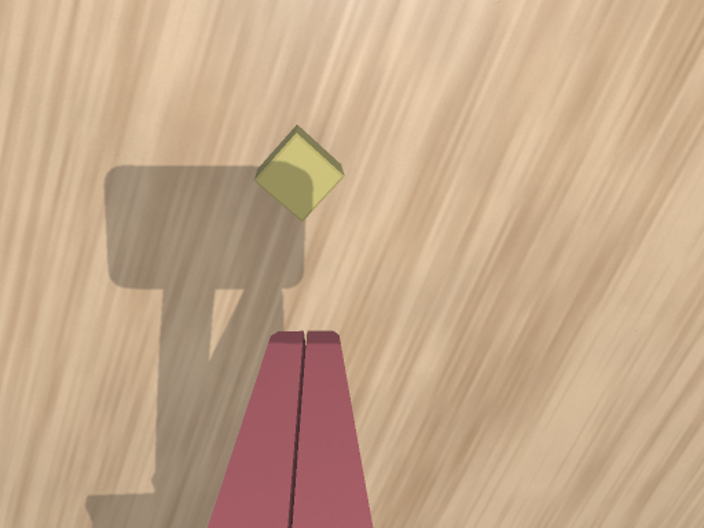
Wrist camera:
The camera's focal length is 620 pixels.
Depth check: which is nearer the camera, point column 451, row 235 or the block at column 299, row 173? The block at column 299, row 173.
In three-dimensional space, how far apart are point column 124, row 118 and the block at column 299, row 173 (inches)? ~2.8 inches.
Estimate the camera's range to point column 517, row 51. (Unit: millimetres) ~232 millimetres.
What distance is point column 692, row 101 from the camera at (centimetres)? ~24.4 centimetres.
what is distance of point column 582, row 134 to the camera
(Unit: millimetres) ~245 millimetres.
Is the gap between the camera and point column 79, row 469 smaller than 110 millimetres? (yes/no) No.
